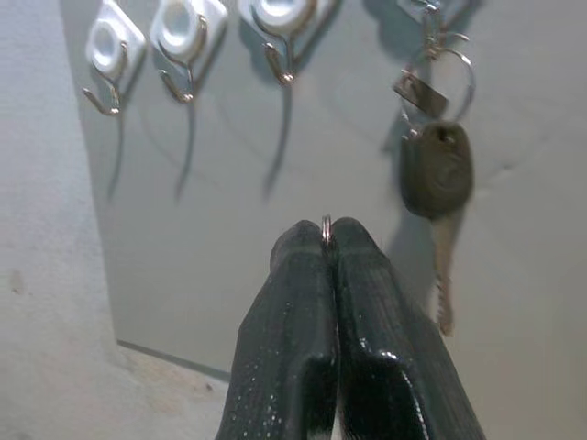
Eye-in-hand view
> Give the depth of the point at (83, 206) relative to the camera.
(A) 0.08 m (B) 0.27 m (C) 0.12 m (D) 0.18 m
B
> Going by depth from the camera, is the point at (382, 255) the nearer one relative to the point at (447, 103)?
(A) No (B) Yes
B
> Distance from camera to the point at (4, 106) minus distance to the point at (282, 14): what is it?
(A) 0.29 m (B) 0.58 m (C) 0.15 m (D) 0.07 m
C
> Check whether the point at (499, 117) lies at a greater depth than the point at (153, 397).
(A) No (B) Yes
A
> what's the real distance the point at (499, 117) to the point at (282, 14)
(A) 0.06 m (B) 0.10 m
B
